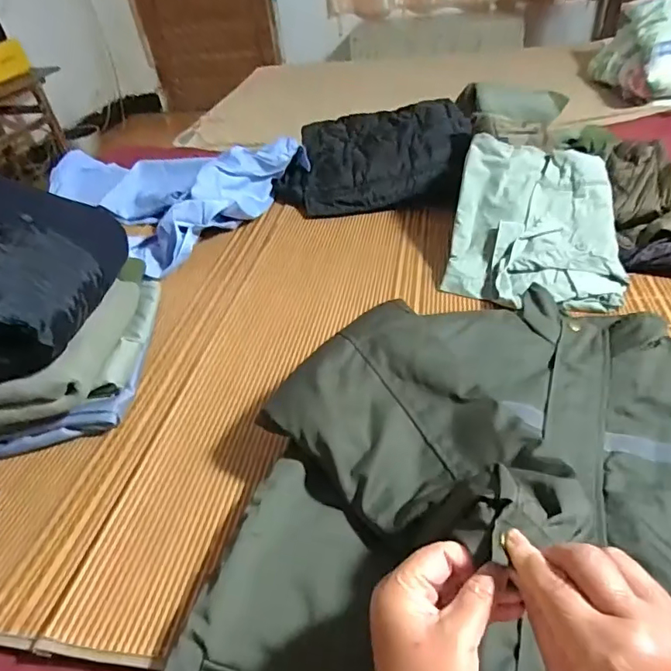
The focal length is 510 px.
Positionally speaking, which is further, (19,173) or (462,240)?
(19,173)

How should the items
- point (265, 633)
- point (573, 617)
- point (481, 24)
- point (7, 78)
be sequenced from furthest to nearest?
point (481, 24) → point (7, 78) → point (265, 633) → point (573, 617)

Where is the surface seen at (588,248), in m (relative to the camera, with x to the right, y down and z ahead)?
(0.387, -0.133, 0.782)

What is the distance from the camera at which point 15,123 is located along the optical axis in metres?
2.183

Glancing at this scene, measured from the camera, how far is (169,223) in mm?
859

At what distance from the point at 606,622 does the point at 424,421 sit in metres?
0.266

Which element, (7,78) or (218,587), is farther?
(7,78)

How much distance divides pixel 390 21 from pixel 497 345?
2.459 metres

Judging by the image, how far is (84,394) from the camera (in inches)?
22.86

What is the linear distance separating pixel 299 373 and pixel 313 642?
26.0 centimetres

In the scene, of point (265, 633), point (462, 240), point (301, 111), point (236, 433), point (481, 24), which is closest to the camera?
point (265, 633)

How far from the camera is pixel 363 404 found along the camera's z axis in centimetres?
52.3

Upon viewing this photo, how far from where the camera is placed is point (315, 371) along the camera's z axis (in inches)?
21.53

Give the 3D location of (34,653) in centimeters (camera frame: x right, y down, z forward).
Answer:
(-25.1, 26.6, 42.7)

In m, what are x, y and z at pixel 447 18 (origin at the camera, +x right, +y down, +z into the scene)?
(0.518, -1.467, 2.362)

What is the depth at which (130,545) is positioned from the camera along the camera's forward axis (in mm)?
504

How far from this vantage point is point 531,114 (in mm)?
1110

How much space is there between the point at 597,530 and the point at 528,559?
19.5 centimetres

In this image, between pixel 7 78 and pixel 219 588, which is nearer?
pixel 219 588

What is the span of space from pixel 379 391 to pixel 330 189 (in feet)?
2.016

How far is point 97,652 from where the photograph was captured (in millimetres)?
425

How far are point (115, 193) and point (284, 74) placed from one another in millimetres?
867

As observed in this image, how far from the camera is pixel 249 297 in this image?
0.827m
